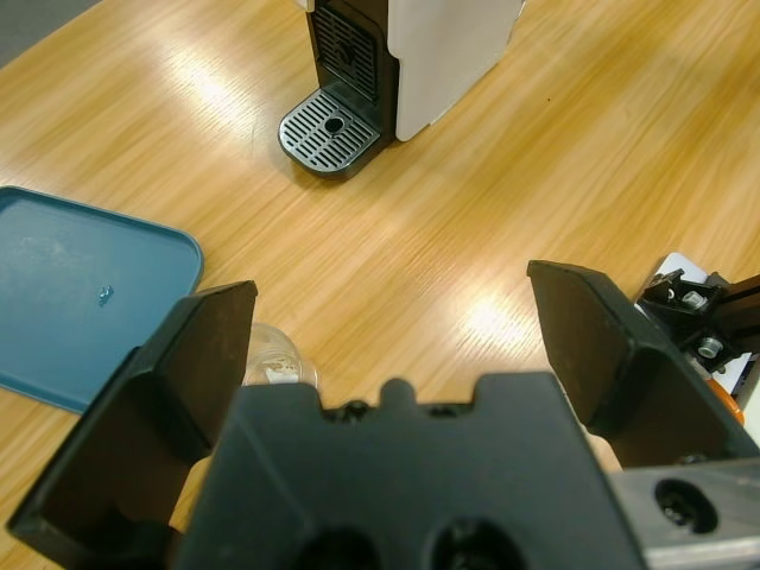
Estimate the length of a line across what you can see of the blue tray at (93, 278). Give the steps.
Real span ≈ 17.6 cm
Edge pixels: (54, 404), (105, 211)
Span in pixels = √((105 − 54)² + (404 − 211)²) = 200 px
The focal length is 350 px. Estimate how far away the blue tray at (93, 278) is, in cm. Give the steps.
Depth = focal length × real span ÷ span in pixels = 350 × 17.6 ÷ 200 = 30.8 cm
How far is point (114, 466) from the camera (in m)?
0.065
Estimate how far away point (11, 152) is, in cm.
35.0
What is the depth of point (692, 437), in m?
0.064
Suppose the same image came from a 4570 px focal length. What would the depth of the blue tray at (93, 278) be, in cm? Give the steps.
Depth = focal length × real span ÷ span in pixels = 4570 × 17.6 ÷ 200 = 402.2 cm
